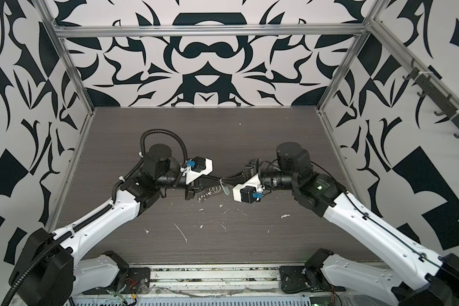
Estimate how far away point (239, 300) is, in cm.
72.9
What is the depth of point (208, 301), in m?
0.722
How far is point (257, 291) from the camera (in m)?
0.736
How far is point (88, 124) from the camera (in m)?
1.220
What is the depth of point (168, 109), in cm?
122.4
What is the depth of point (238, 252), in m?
0.812
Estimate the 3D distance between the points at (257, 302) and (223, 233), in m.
0.216
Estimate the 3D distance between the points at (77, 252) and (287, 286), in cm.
62.9
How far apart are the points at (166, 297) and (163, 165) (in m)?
0.426
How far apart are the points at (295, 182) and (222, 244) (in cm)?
38.9
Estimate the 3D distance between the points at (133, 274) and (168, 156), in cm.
43.3
